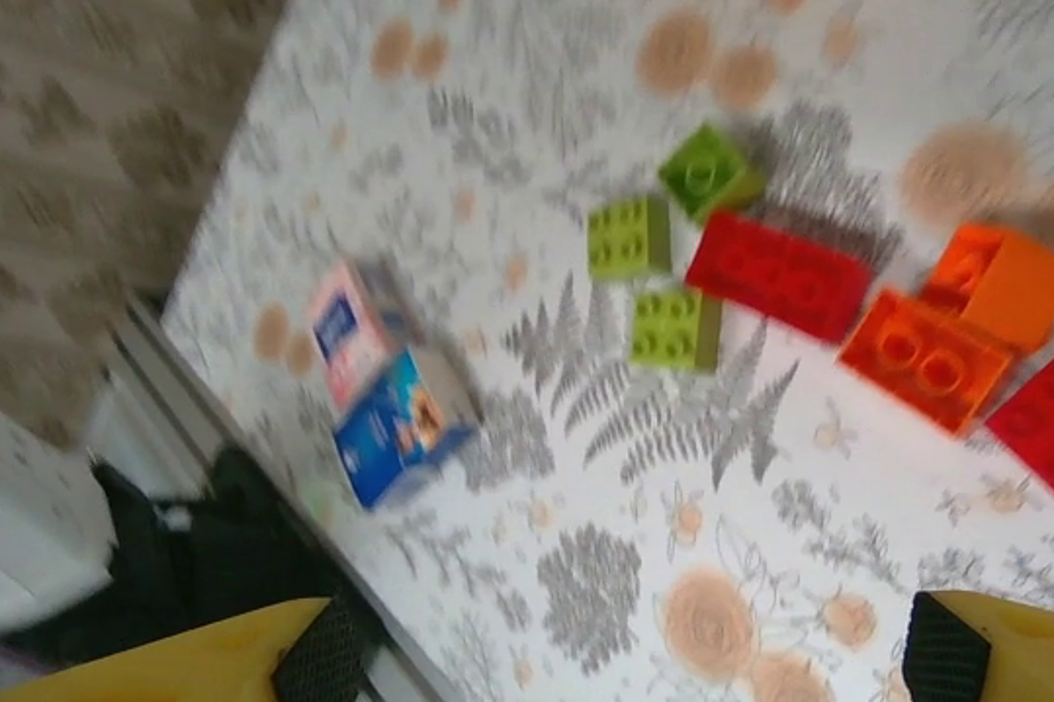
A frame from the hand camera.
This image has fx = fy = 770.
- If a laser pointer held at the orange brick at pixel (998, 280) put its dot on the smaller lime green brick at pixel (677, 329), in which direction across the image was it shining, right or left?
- left
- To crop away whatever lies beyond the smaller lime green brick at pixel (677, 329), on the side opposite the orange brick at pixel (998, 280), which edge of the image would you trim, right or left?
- left
